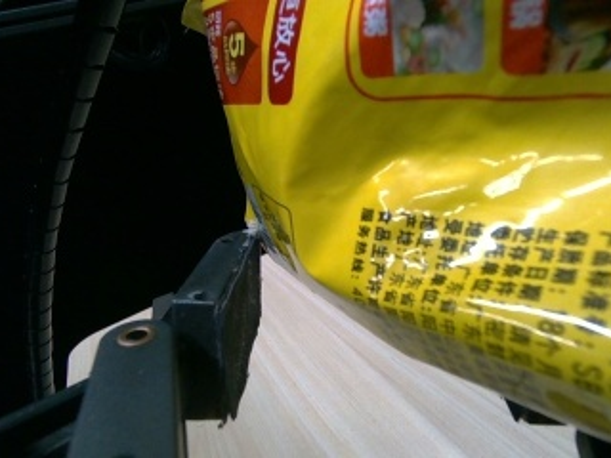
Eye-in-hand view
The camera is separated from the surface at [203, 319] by 8.2 centimeters.
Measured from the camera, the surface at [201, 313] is 8.2 centimeters away.
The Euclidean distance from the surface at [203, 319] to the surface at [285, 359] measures 22.2 centimeters.
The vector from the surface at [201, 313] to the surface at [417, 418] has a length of 18.1 centimeters.
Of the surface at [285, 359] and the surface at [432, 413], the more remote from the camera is the surface at [285, 359].
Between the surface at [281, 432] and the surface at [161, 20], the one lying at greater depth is the surface at [161, 20].
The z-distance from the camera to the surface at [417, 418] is 22.0 centimeters.
